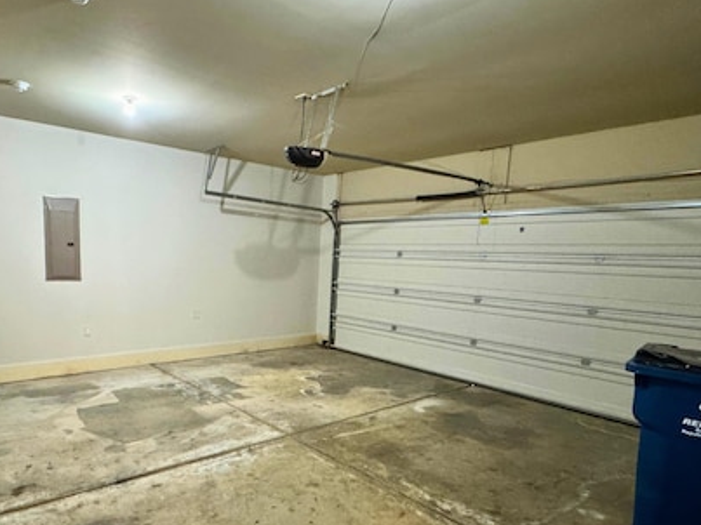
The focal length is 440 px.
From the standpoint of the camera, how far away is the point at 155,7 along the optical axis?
2256mm

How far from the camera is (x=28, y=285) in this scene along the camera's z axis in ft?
13.1

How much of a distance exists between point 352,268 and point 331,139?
2.27 metres

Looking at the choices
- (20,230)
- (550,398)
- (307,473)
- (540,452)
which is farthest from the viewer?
(550,398)

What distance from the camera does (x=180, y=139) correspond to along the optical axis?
483 centimetres

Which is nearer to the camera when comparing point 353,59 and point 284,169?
point 353,59

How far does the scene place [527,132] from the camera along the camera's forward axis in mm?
4750

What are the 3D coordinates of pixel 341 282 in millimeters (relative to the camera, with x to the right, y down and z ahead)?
(-192, 333, 6717)

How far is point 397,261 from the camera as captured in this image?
19.9ft

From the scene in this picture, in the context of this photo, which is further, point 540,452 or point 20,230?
point 20,230

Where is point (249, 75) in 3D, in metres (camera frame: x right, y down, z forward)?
(-0.73, -1.27, 3.12)

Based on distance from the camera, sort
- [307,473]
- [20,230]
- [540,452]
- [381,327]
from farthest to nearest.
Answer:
1. [381,327]
2. [20,230]
3. [540,452]
4. [307,473]

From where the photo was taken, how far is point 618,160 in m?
4.56

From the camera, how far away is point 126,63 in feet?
9.40

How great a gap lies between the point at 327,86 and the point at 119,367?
377 centimetres

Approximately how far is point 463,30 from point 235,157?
371cm

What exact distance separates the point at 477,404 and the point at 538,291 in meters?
1.34

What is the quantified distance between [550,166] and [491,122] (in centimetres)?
96

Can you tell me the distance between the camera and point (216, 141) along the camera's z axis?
193 inches

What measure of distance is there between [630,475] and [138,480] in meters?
3.12

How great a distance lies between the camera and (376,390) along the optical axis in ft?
15.1

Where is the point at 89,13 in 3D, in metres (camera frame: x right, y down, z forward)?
(-1.39, -1.31, 2.26)

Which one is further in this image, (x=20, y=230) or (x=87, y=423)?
(x=20, y=230)
